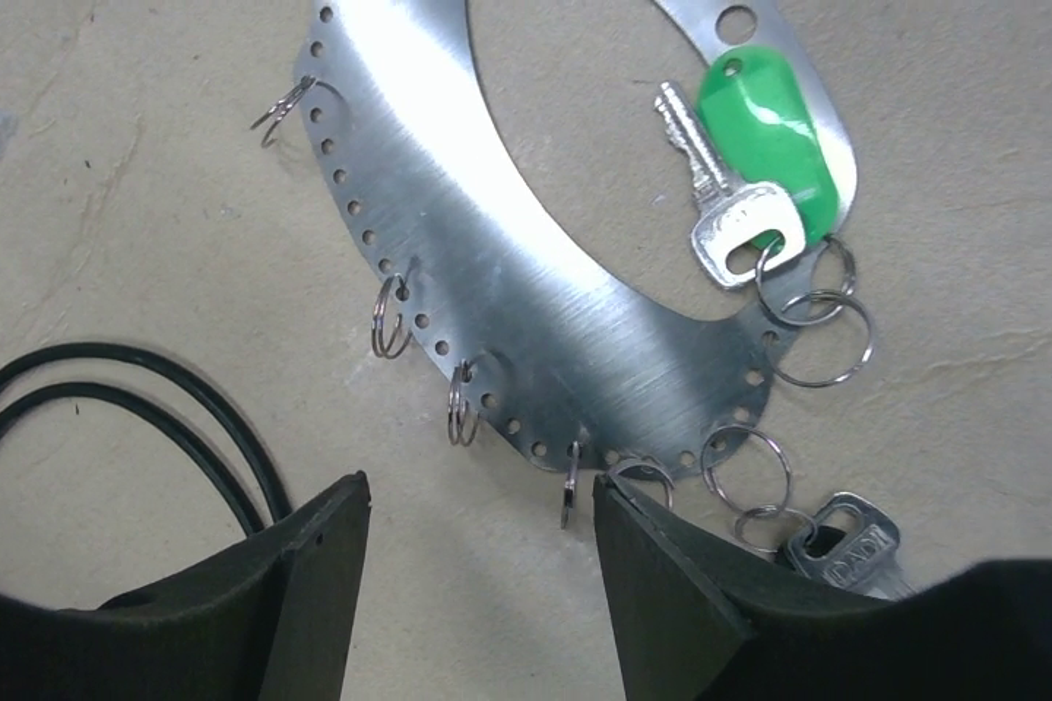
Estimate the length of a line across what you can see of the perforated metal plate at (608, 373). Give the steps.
Physical size ~ 15.6 cm
Edge pixels: (307, 41), (703, 439)
Size in pixels = sqrt((703 - 307)**2 + (439 - 41)**2) = 561 px
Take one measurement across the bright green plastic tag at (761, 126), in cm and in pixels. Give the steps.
Physical size ~ 4.9 cm
Edge pixels: (726, 55), (819, 240)
Size in pixels = sqrt((819 - 726)**2 + (240 - 55)**2) = 207 px
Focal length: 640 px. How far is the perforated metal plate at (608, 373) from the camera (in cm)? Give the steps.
Depth = focal length * physical size / size in pixels = 640 * 15.6 / 561 = 17.8 cm
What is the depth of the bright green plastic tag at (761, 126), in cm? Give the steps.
Depth = focal length * physical size / size in pixels = 640 * 4.9 / 207 = 15.1 cm
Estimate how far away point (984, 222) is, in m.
0.139
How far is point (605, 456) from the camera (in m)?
0.170
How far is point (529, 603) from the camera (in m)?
0.181
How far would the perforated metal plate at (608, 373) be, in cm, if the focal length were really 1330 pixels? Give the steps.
Depth = focal length * physical size / size in pixels = 1330 * 15.6 / 561 = 37.0 cm
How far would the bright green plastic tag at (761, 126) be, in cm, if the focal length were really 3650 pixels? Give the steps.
Depth = focal length * physical size / size in pixels = 3650 * 4.9 / 207 = 86.4 cm
